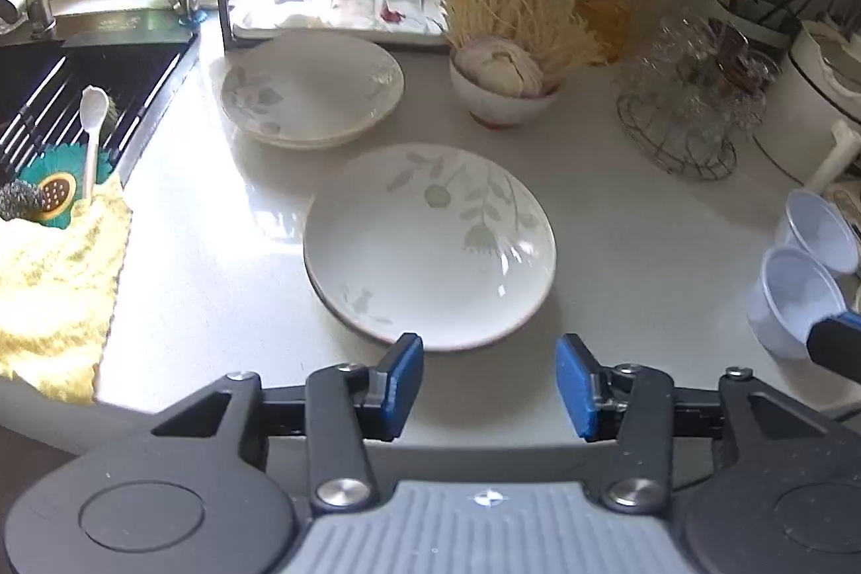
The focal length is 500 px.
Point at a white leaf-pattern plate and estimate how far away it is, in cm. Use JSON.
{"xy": [424, 240], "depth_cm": 38.7}
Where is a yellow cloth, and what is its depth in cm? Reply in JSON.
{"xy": [67, 270], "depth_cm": 30.0}
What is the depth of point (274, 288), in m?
0.345
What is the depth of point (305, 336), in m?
0.328
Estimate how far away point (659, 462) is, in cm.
6.6
